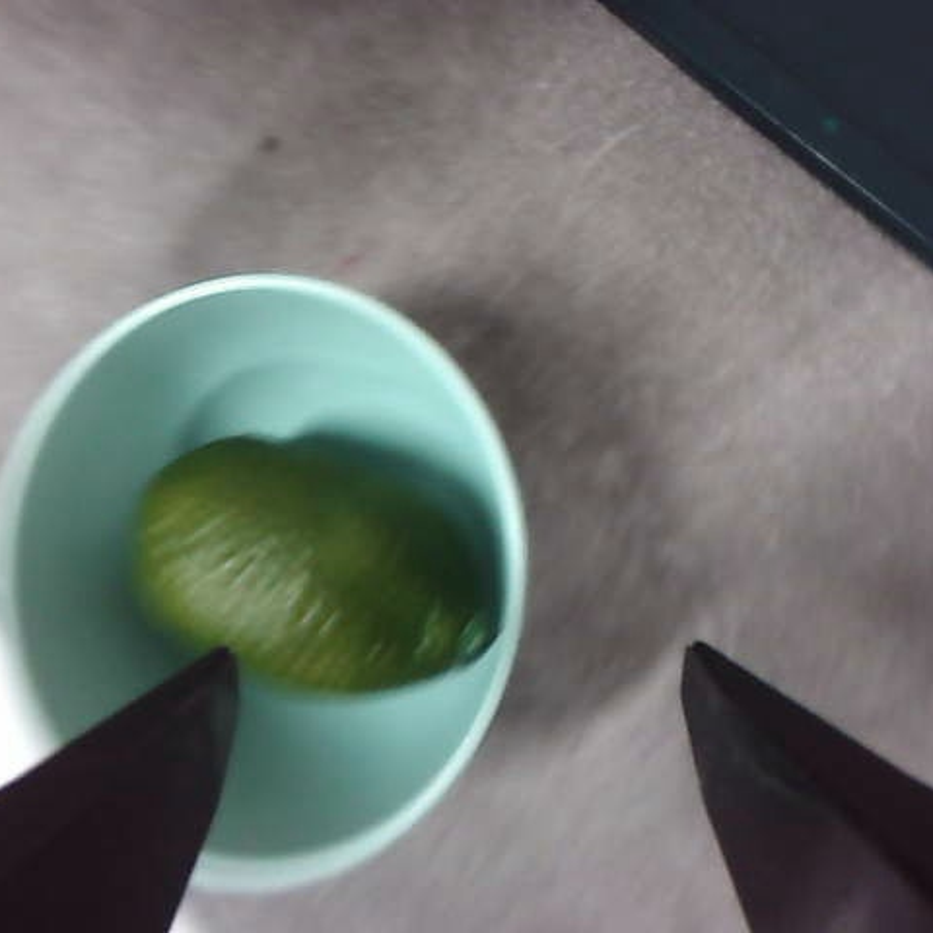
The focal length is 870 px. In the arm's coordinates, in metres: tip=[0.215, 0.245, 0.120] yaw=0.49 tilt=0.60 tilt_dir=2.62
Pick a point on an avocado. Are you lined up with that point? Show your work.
Avocado: at (306, 562)
Spot straight below the gripper: (593, 635)
Offset right in the image ≈ -0.051 m
Offset up in the image ≈ 0.016 m
Image right, in the arm's axes = (cos(yaw), sin(yaw)) = (cos(0.49), sin(0.49)) = (0.882, 0.471)
Image up, in the arm's axes = (-sin(yaw), cos(yaw)) = (-0.471, 0.882)
Move = offset right * image right + offset up * image up = -0.051 * (0.882, 0.471) + 0.016 * (-0.471, 0.882) = (-0.053, -0.010) m
Goal = tip + move = (0.215, 0.245) + (-0.053, -0.010) = (0.162, 0.235) m
Distance to move = sqrt((-0.053)^2 + (-0.010)^2) = 0.054 m
Lined up (within 0.02 m)? 0.054 >= 0.02, so no
